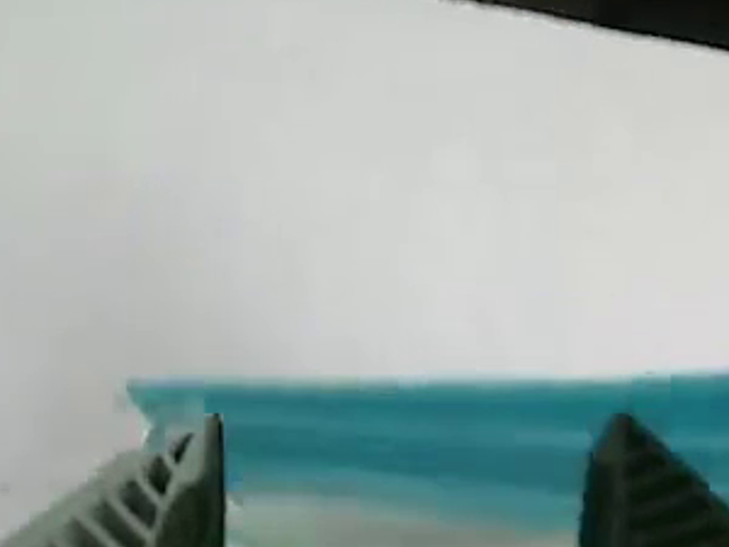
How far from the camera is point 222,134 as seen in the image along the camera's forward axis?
18.05 inches

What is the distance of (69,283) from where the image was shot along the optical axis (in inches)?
15.83

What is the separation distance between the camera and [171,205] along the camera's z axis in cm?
43.1

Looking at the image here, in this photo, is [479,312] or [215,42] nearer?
[479,312]

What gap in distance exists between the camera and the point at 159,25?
50.4 centimetres

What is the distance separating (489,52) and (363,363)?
185 millimetres

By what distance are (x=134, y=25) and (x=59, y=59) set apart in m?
0.041

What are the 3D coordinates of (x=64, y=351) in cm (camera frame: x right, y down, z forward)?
(-10.6, 2.8, 38.2)

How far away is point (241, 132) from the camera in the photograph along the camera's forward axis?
18.12 inches

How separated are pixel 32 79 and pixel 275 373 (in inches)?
7.51

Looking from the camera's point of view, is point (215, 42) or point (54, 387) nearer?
point (54, 387)

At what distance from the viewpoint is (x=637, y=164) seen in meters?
0.464

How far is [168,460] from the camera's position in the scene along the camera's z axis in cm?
12.2

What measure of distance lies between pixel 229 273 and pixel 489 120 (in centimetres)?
14.0

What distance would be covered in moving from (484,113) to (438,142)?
2.8 cm

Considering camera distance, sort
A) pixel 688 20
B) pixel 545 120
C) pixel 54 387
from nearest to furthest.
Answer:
1. pixel 54 387
2. pixel 545 120
3. pixel 688 20

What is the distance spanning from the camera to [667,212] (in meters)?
0.447

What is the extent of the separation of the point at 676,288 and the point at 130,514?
33.9 cm

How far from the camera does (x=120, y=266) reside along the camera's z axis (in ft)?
1.342

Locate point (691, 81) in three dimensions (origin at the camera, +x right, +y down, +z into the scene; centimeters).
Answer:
(14.6, -8.6, 50.1)

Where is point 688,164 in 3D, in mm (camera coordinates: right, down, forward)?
(134, -46, 466)

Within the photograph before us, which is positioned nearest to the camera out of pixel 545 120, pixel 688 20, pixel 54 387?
pixel 54 387

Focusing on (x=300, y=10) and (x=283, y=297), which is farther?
(x=300, y=10)
